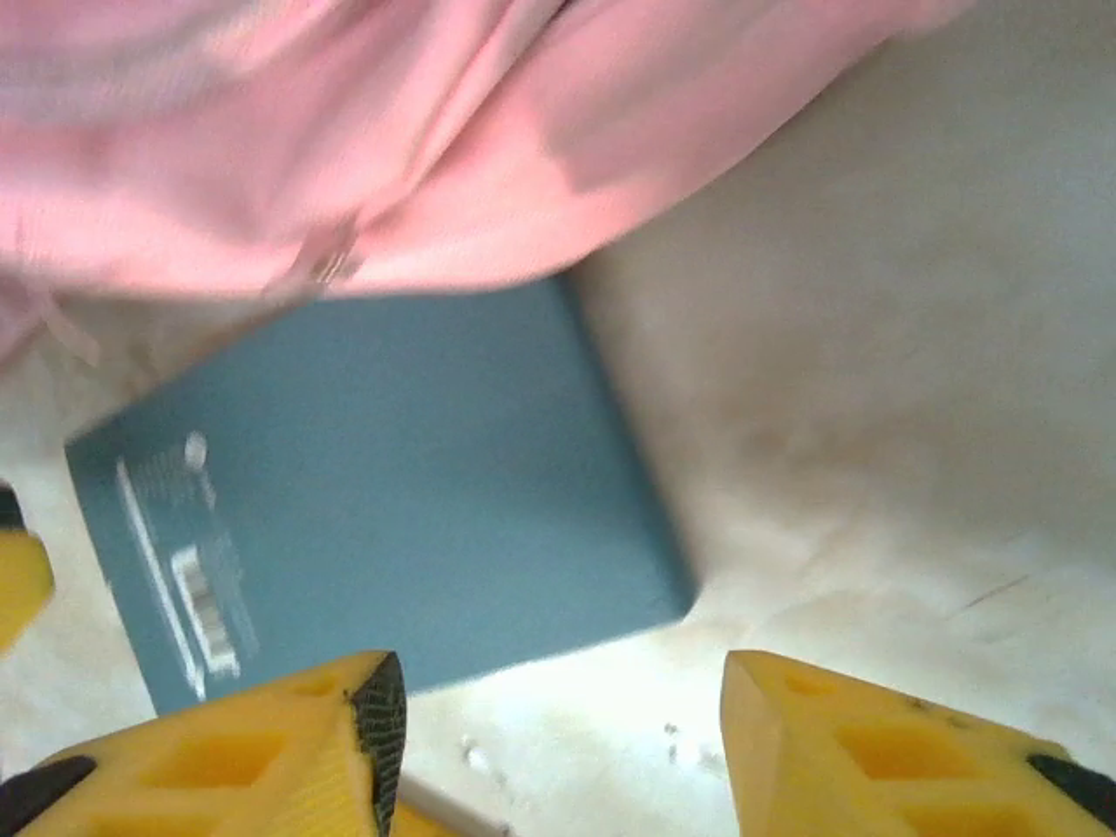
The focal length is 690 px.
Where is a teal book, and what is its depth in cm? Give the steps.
Pixel: (403, 490)
Opposite edges: (319, 302), (427, 688)
Span in pixels = sqrt((427 - 319)**2 + (688 - 302)**2) = 401 px
Physical span ~ 8.8 cm
Distance = focal length * physical span / span in pixels = 690 * 8.8 / 401 = 15.1 cm
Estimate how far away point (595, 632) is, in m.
0.14
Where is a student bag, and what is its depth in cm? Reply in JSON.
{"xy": [351, 142], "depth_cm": 9.7}
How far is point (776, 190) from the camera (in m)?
0.13
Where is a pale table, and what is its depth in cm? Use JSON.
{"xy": [872, 349], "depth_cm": 12.6}
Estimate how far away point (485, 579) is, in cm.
14.3
